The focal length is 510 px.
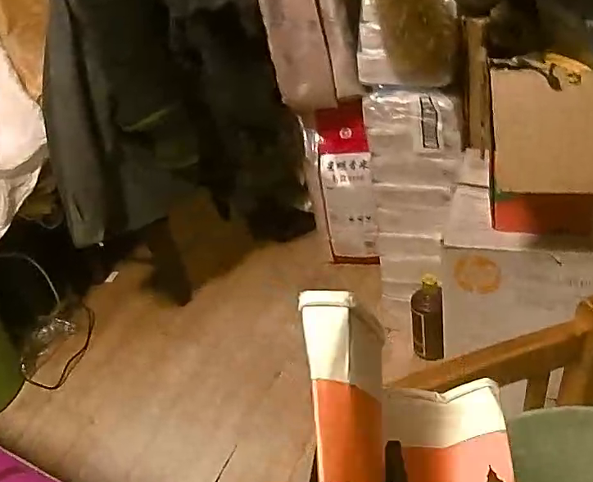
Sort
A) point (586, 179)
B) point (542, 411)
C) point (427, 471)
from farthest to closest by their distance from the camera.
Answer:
point (586, 179)
point (542, 411)
point (427, 471)

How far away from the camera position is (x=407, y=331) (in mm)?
1123

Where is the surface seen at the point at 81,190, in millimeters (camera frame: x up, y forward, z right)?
(126, 1034, -471)

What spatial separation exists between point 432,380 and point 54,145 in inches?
38.87

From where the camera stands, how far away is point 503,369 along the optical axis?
0.338 m

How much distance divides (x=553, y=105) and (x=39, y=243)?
1.345 metres

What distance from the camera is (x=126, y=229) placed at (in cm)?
112.6

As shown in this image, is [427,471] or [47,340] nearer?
[427,471]

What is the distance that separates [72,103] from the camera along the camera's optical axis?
96.9 cm

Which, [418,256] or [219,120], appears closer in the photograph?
[418,256]

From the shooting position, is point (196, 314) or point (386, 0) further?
point (196, 314)

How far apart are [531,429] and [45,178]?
1295 millimetres

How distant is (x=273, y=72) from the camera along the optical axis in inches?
44.84

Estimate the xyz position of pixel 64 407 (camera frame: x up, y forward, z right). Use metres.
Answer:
(-0.395, 1.145, -0.610)

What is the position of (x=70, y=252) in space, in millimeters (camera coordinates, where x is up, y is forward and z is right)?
(-10, 1445, -698)

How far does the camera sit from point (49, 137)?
1.023 m

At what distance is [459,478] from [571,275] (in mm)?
563

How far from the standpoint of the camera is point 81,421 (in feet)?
3.603

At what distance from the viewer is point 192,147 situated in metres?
1.117

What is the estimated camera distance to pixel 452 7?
30.05 inches

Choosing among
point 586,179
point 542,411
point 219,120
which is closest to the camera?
point 542,411

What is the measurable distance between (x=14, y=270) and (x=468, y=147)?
120.8 centimetres

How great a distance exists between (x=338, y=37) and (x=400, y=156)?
14.37 inches
